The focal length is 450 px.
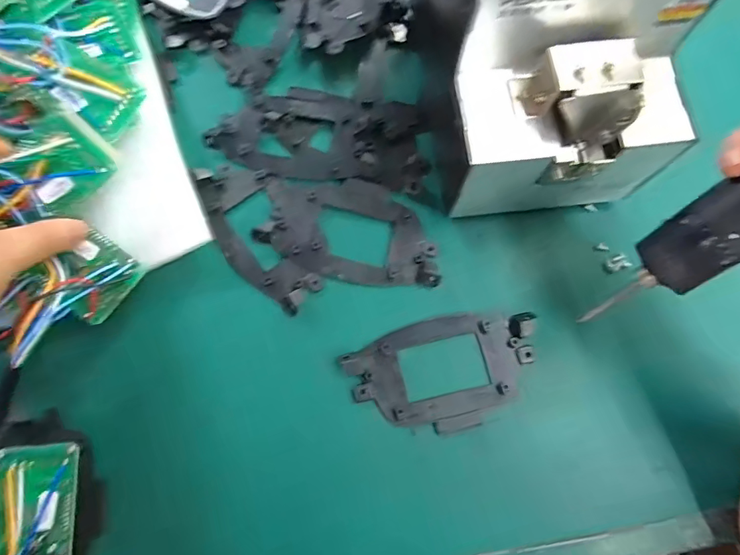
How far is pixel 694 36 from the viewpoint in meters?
0.40

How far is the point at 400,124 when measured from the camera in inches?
13.40

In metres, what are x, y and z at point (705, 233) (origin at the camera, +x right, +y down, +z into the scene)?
(0.149, -0.020, 0.207)

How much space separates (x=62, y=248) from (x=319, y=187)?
0.551 feet

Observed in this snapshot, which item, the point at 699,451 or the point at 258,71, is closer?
the point at 699,451

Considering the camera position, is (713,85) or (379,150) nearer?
(379,150)

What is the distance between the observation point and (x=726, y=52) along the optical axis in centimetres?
38.7

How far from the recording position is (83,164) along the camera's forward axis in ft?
0.91

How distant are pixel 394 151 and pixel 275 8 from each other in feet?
0.51

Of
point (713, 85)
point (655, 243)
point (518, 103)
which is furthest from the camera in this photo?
point (713, 85)

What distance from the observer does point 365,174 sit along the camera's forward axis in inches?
12.79

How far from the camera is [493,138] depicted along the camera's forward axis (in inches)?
9.90

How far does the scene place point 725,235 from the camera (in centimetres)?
20.4

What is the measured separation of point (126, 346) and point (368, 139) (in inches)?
8.62

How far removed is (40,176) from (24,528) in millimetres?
206

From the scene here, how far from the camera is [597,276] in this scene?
1.040ft

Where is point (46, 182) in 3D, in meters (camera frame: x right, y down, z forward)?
(-0.197, -0.058, 0.271)

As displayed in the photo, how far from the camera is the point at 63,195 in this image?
277 mm

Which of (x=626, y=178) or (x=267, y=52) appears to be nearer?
(x=626, y=178)

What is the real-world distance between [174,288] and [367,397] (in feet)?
0.48

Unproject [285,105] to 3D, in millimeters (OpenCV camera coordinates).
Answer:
(-64, -129, 339)

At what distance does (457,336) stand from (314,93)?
20.8cm

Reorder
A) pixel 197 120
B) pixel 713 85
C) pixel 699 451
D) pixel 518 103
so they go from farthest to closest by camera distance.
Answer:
pixel 713 85
pixel 197 120
pixel 699 451
pixel 518 103
